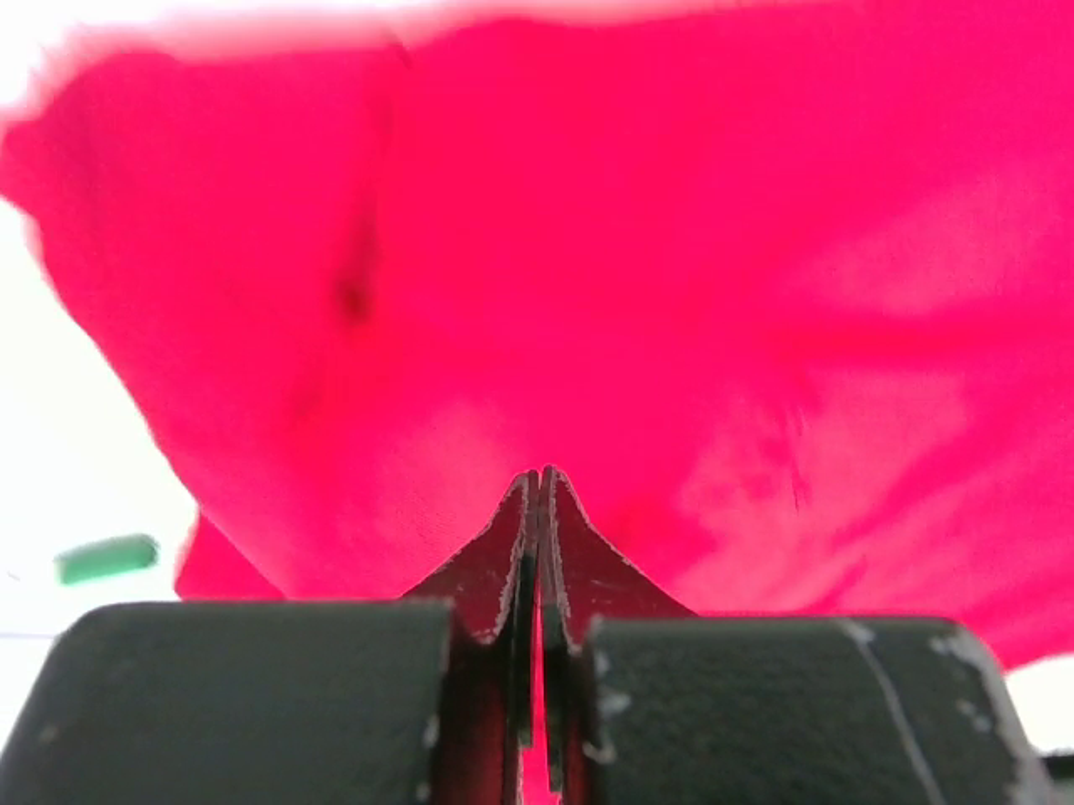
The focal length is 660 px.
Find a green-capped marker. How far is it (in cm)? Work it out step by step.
Location: (121, 554)
Endpoints: (58, 570), (158, 547)
Span in pixels = sqrt((158 - 58)^2 + (570 - 547)^2) = 103 px
Real span: about 3.4 cm
Depth = focal length * real span / span in pixels = 660 * 3.4 / 103 = 21.8 cm
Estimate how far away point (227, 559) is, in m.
0.235
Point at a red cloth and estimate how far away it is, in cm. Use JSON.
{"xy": [725, 264], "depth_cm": 19.0}
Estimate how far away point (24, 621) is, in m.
0.241
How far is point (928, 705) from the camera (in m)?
0.031
